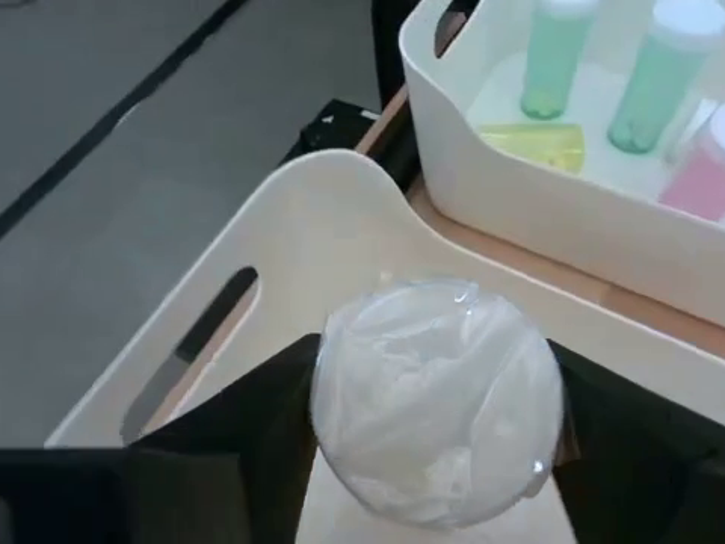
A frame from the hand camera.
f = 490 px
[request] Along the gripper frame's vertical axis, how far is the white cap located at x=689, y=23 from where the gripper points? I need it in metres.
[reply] Up 0.083 m
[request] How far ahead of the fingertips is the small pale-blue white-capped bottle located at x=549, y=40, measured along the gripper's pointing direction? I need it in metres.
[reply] About 0.142 m
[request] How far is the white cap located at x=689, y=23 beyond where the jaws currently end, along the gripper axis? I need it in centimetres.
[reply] About 10.8 cm
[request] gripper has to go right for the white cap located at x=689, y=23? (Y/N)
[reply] Y
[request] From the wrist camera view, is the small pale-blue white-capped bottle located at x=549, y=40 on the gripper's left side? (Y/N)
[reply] N
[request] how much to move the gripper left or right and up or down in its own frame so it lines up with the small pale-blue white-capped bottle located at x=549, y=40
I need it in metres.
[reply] Right 0.061 m; up 0.081 m
